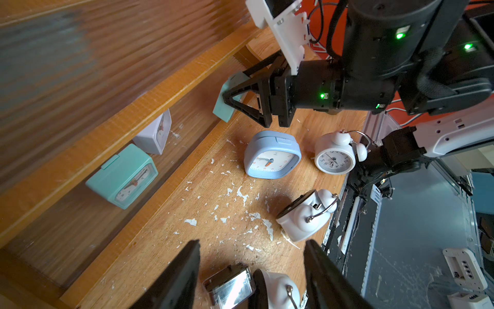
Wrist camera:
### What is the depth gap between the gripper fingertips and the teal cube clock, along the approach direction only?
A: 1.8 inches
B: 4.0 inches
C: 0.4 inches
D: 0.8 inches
B

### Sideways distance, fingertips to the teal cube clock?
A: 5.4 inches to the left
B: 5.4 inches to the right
A

